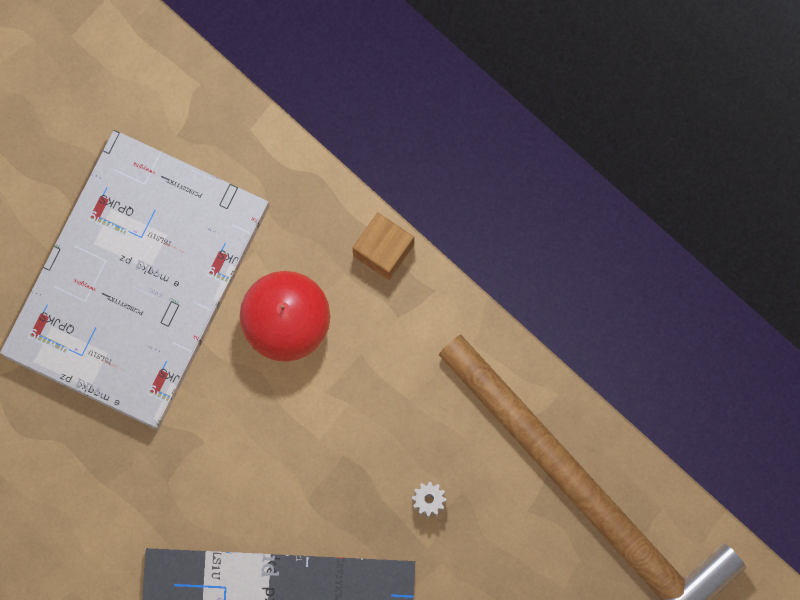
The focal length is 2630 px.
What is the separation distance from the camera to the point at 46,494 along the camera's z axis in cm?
211.7

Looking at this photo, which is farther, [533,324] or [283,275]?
[533,324]

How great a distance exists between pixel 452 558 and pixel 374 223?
0.276 m

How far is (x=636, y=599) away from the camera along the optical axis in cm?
209.9

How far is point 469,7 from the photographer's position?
296.0cm

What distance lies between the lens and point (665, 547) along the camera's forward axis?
6.911ft

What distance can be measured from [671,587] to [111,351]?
19.12 inches

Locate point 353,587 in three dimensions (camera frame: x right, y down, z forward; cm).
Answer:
(-3.7, 22.9, 209.2)

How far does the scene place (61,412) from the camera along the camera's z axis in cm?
212.9

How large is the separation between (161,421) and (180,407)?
20 mm

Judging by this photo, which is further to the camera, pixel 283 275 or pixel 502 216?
pixel 502 216

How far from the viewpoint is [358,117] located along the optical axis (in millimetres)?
3136

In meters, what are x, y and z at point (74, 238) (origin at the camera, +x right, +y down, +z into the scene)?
(-0.264, -0.050, 2.136)

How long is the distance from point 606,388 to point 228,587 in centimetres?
106.0

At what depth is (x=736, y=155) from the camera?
8.656 ft

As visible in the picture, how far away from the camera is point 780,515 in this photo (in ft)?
9.993

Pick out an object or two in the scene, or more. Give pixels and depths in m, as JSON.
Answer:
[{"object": "book", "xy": [135, 279], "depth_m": 2.129}, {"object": "cube", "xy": [383, 246], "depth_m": 2.116}]
